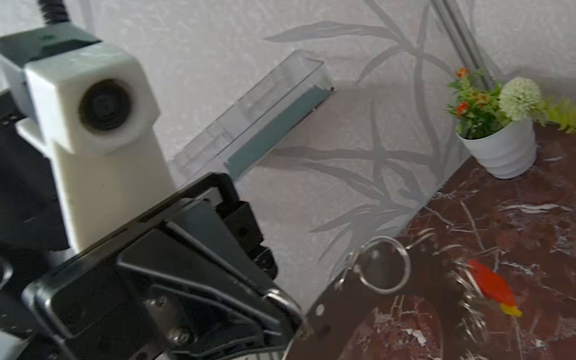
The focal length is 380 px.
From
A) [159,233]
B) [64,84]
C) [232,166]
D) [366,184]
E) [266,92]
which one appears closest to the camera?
[64,84]

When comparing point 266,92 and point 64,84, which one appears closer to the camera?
point 64,84

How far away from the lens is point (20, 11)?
0.645m

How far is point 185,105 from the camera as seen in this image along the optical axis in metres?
0.721

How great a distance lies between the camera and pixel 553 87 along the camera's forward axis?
658mm

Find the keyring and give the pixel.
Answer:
(407, 268)

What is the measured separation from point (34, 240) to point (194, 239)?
0.384ft

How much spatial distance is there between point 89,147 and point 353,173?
0.702m

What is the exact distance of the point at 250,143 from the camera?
0.683m

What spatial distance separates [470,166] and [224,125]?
512 millimetres

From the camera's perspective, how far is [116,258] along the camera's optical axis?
0.171 m

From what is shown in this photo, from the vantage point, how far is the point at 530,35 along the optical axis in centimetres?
62.8

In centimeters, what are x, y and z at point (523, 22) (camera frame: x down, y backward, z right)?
(-26.8, -62.1, 42.6)

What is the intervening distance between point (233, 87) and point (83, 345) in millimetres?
601

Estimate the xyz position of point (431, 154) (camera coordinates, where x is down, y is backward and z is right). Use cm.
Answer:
(-5.6, -85.7, 34.5)

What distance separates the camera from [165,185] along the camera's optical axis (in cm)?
20.7

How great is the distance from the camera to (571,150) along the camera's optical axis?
59.4 centimetres

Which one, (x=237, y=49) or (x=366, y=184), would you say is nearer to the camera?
(x=237, y=49)

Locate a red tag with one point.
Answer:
[490,284]
